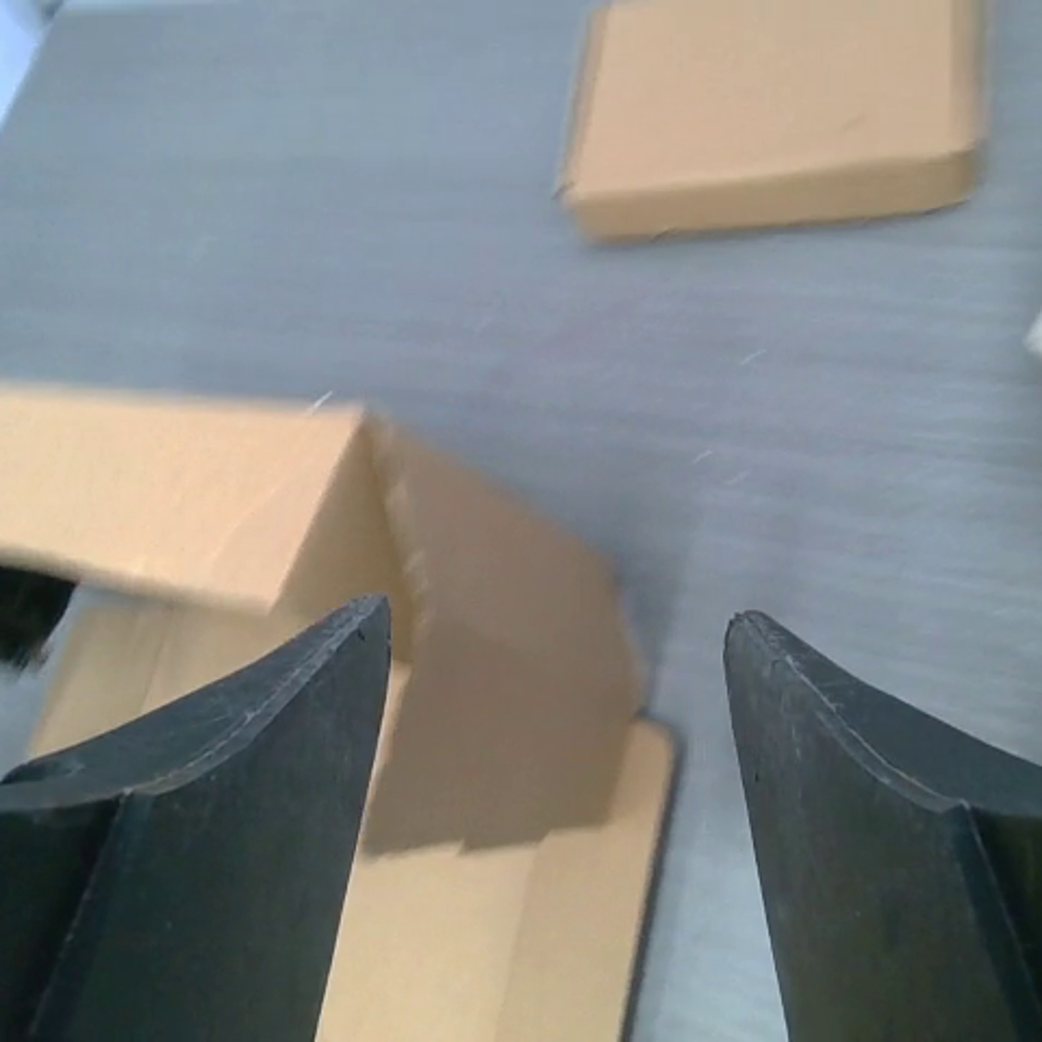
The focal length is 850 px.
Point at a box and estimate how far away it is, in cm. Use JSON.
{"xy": [242, 519], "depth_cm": 23.3}
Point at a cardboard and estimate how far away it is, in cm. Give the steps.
Location: (743, 113)
Edge pixels: (574, 119), (982, 119)
Span in the image = 982 - 574 = 408 px
Real span: about 19.9 cm
Depth = focal length * real span / span in the image = 850 * 19.9 / 408 = 41.5 cm
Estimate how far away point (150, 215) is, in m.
0.592
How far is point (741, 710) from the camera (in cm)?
13.6
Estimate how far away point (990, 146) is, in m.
0.406
